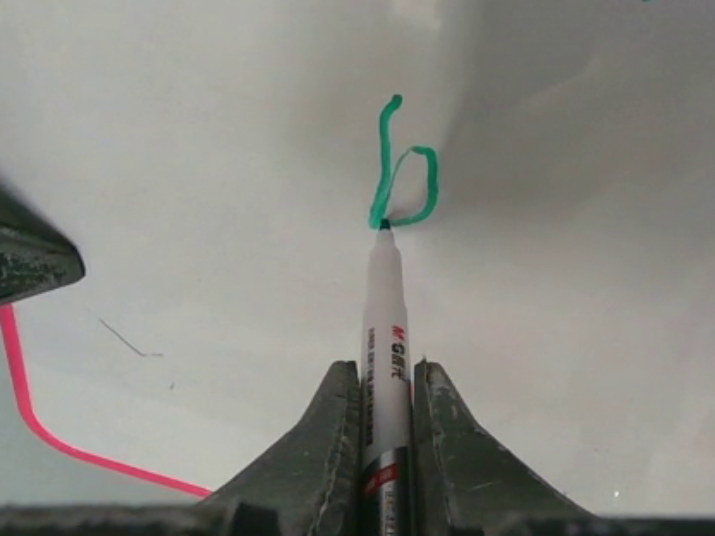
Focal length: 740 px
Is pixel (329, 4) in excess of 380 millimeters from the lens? No
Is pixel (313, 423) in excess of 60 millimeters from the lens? Yes
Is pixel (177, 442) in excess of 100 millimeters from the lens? Yes
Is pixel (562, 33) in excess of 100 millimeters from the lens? Yes
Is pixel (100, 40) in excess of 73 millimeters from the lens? Yes
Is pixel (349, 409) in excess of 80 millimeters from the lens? Yes
